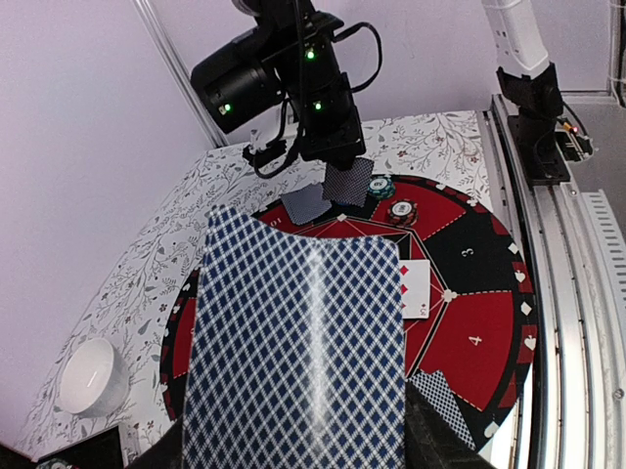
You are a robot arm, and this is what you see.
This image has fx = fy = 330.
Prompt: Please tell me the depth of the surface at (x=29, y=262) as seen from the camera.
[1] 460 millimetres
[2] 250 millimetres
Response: [1]

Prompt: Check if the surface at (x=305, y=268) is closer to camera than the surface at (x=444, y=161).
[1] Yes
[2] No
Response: [1]

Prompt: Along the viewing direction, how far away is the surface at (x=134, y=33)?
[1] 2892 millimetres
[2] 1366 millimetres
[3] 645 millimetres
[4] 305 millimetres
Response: [3]

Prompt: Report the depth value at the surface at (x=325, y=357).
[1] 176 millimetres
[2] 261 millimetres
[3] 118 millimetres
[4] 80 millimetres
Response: [4]

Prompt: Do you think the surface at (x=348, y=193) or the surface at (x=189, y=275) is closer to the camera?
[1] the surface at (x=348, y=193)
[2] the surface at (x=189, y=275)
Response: [1]

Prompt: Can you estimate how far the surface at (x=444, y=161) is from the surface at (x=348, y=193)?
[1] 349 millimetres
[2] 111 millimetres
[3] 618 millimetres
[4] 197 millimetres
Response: [4]

